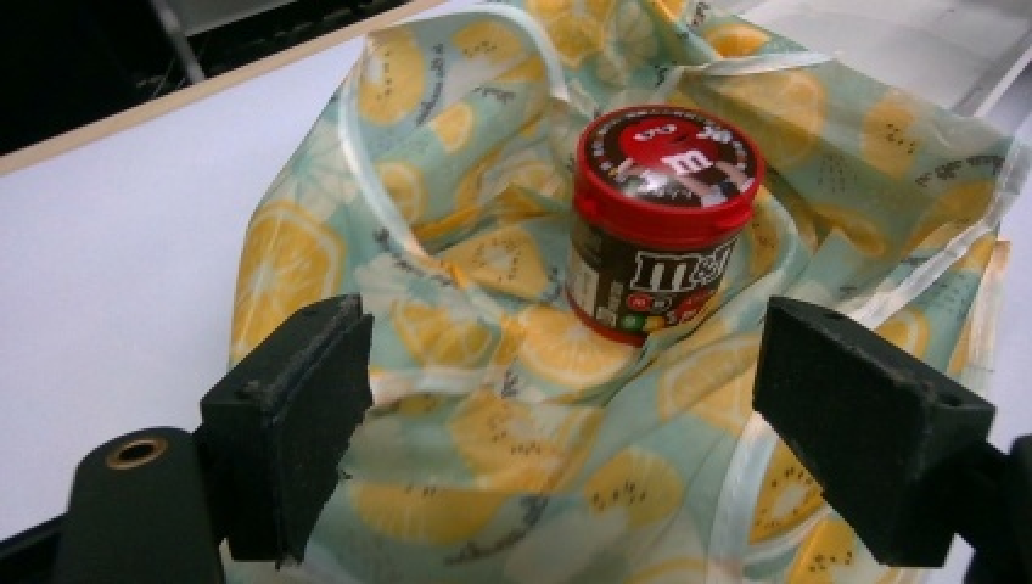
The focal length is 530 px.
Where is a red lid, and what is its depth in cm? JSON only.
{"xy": [658, 232], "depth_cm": 17.3}
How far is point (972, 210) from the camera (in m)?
0.18
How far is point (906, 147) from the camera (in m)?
0.19
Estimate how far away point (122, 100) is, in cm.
120.9
